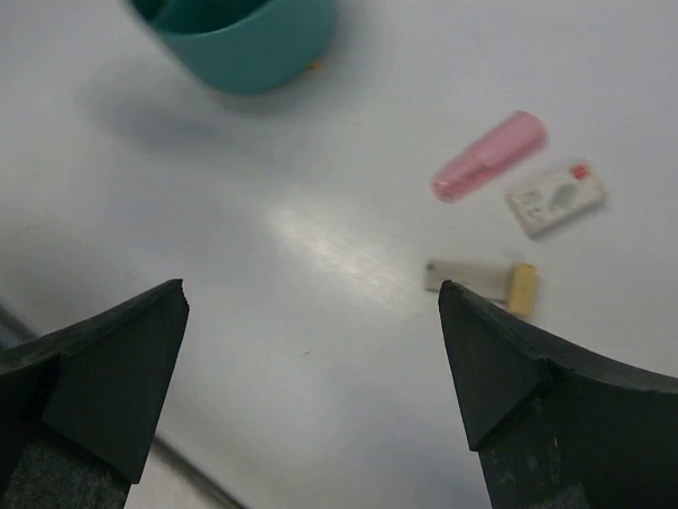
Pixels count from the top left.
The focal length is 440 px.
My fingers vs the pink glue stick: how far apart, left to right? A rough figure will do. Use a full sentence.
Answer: To line the gripper up with the pink glue stick, it needs to move 133 millimeters to the right.
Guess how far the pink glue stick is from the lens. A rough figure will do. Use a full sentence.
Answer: In camera coordinates, the pink glue stick has a depth of 306 millimeters.
